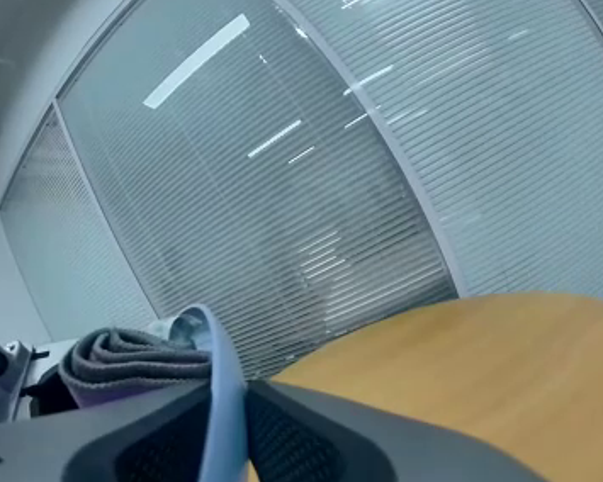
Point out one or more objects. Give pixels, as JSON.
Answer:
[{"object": "cloth", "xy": [135, 353]}]

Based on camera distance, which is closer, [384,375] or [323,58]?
[384,375]

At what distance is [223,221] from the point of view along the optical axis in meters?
0.872

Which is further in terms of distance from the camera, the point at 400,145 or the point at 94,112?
the point at 94,112

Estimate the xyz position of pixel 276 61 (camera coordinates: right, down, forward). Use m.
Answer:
(-0.061, -0.595, 0.763)

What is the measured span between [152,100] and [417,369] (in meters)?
1.214

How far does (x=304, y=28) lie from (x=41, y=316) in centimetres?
218.7

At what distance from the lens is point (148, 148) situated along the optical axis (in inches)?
34.20

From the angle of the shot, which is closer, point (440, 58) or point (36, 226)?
point (440, 58)

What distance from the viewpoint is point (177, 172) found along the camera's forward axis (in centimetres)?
86.8

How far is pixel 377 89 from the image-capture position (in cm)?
73.5

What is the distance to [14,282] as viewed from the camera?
1.090 metres

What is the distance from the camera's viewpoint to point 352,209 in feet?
2.657

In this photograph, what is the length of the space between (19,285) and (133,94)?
5.273 ft

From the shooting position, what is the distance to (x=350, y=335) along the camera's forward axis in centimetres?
80.7

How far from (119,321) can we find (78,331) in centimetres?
43.0

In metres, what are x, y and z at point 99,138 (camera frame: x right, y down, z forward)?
(-0.882, -0.491, 0.889)

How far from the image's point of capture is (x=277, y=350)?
914 mm
